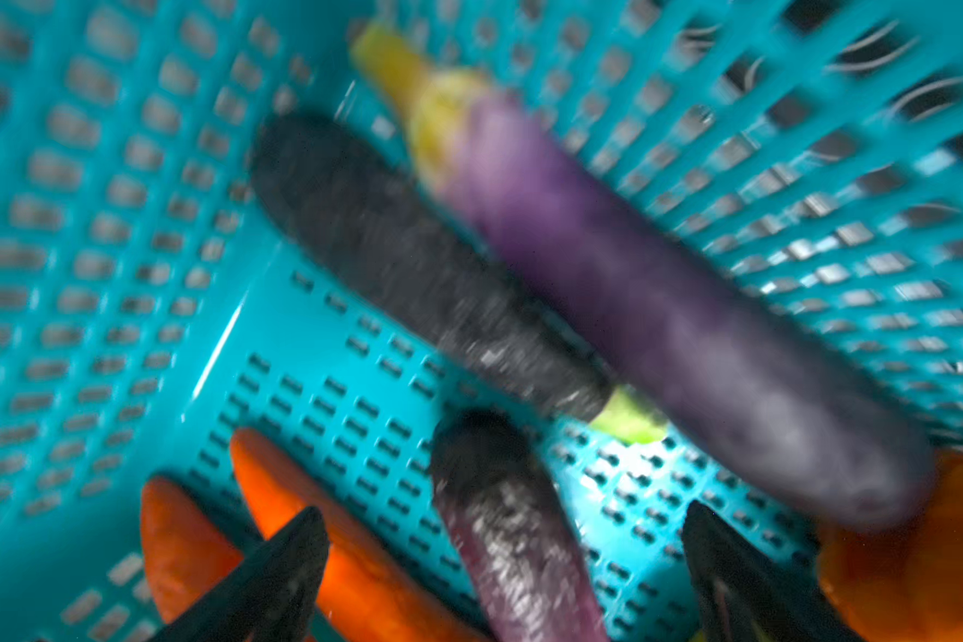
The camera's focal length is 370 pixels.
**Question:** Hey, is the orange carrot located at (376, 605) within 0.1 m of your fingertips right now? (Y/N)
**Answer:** Y

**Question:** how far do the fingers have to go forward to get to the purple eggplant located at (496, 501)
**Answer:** 0.015 m

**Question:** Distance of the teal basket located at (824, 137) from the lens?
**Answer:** 0.069 m

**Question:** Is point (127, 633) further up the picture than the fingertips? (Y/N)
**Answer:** N

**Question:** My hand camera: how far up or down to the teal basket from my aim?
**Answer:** up by 0.085 m

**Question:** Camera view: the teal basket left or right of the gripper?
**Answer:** right

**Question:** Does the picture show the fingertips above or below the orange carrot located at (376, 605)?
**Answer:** above

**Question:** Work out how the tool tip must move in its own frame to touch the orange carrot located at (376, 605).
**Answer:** left by 0.044 m, down by 0.056 m, forward by 0.012 m

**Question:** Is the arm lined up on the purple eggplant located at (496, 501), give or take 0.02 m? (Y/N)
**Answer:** Y

